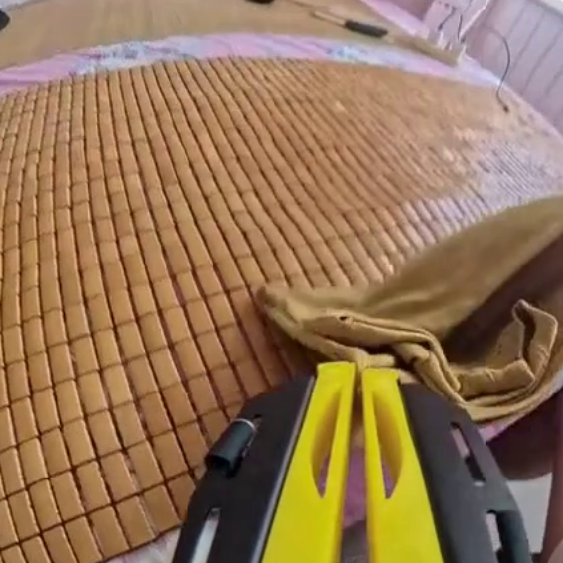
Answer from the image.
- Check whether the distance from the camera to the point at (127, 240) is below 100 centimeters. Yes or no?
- Yes.
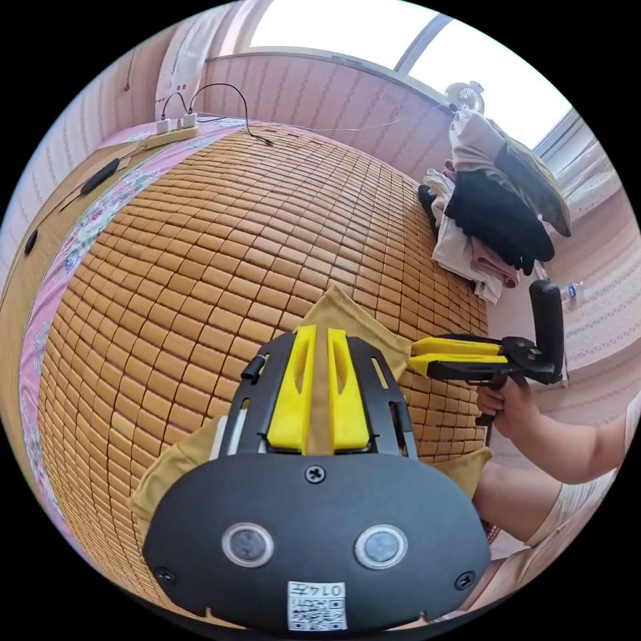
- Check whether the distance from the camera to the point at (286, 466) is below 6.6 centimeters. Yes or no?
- Yes.
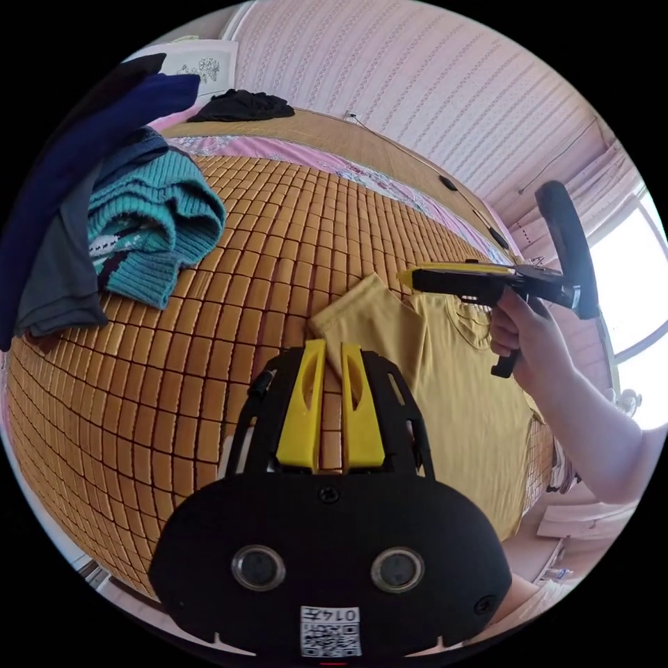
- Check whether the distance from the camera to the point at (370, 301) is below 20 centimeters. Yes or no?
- No.
